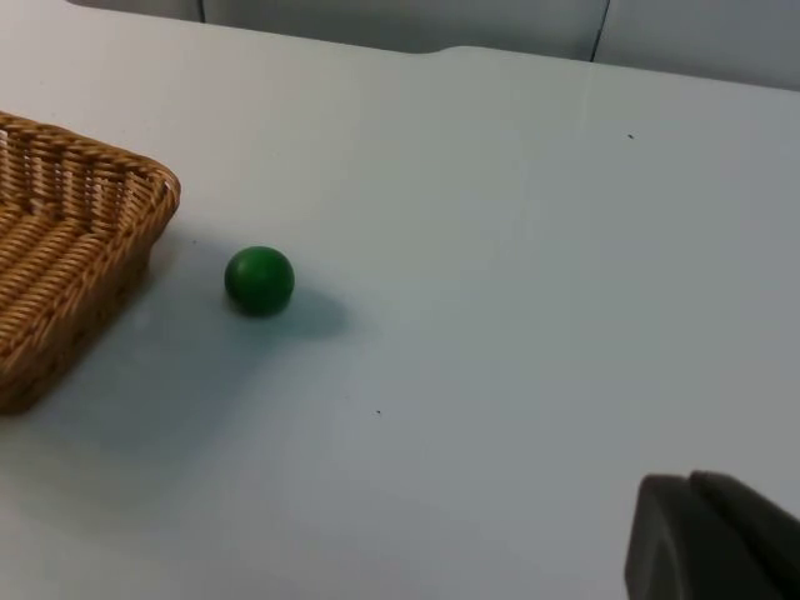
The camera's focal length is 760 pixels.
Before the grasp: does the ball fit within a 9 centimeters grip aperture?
Yes.

